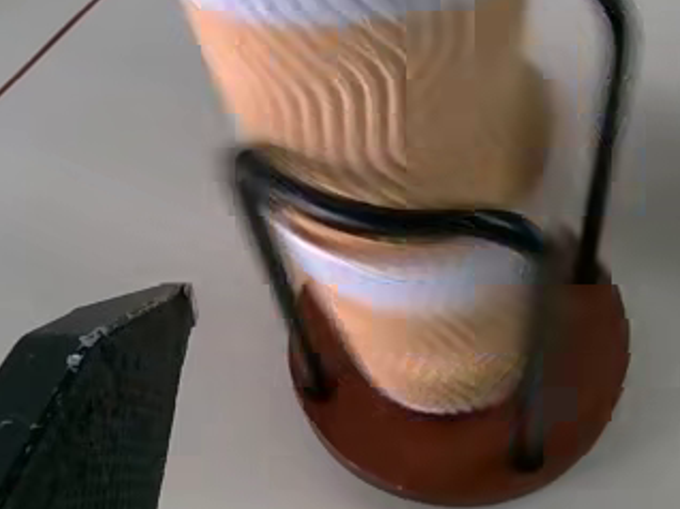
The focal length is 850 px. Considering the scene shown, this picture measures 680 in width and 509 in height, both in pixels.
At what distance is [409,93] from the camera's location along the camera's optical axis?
0.136 m

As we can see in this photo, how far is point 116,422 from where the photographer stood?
0.261 ft

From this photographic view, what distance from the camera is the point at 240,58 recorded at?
13.7 cm

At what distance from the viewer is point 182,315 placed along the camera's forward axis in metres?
0.102

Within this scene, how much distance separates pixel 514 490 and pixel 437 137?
0.127 m

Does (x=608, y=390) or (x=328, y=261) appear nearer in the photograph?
(x=328, y=261)

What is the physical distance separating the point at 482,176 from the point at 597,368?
0.378 feet

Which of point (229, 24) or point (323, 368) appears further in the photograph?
point (323, 368)

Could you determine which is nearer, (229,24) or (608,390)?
(229,24)

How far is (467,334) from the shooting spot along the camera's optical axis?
195 mm

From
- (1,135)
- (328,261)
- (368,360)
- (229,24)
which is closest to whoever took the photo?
(229,24)

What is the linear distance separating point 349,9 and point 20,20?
0.267 m

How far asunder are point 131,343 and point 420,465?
0.167 m

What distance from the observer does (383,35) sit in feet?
0.416

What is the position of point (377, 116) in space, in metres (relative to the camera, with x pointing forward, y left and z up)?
(0.138, -0.006, 0.023)

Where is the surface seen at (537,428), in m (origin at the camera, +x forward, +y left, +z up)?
(0.222, -0.053, -0.047)

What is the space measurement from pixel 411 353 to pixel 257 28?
9.9 cm

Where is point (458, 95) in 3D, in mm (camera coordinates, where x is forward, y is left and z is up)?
(140, -20, 27)

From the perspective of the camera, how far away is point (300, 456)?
248 mm

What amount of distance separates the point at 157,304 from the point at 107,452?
20 mm

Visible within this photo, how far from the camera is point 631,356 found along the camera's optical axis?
10.06 inches

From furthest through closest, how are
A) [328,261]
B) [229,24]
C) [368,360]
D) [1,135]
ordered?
1. [1,135]
2. [368,360]
3. [328,261]
4. [229,24]

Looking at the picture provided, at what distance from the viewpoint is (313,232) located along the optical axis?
0.541ft
